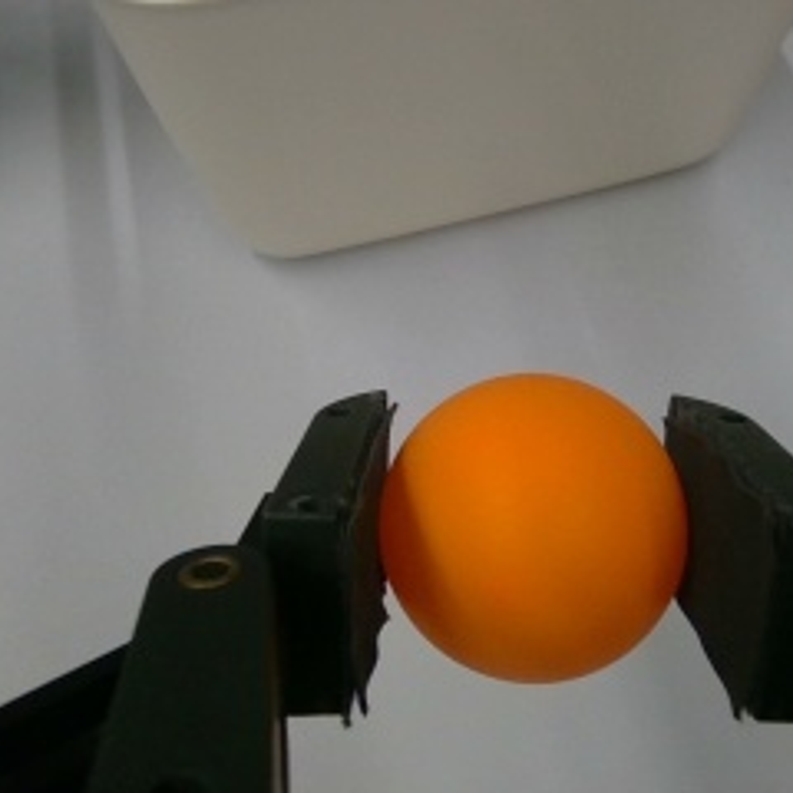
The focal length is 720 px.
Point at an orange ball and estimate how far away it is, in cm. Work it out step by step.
Position in the image: (530, 517)
Opposite edges: (426, 634), (638, 421)
Size in the image = √((638 - 426)² + (634 - 421)²) = 301 px
True size ≈ 3.6 cm
Distance from the camera = focal length × true size / size in the image = 720 × 3.6 / 301 = 8.6 cm
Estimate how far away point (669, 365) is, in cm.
31.6
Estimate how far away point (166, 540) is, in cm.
28.4
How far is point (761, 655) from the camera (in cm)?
7.2
